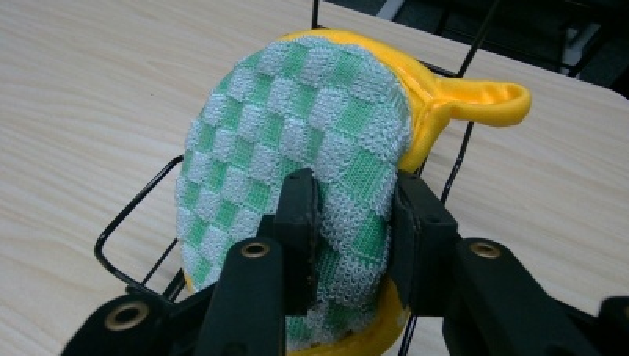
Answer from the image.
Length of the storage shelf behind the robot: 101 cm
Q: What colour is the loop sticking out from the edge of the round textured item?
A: The loop is yellow.
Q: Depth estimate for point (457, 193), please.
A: 24.7 cm.
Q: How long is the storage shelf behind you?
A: The storage shelf behind me is 101 cm long.
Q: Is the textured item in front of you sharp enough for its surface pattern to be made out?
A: Yes, it's clear enough that I can make out its checkered pattern.
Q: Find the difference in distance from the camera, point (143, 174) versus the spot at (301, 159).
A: 14.6 cm.
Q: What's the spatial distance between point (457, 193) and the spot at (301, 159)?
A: 18.5 cm.
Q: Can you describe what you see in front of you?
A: My dark gripper jaws are at a round, textured item with a checkered face and a loop at its edge. There's a black wire frame beneath it, resting on a pale wood-grain table. A darker area is visible beyond the table's edge.
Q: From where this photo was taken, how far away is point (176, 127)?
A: 26.8 cm.
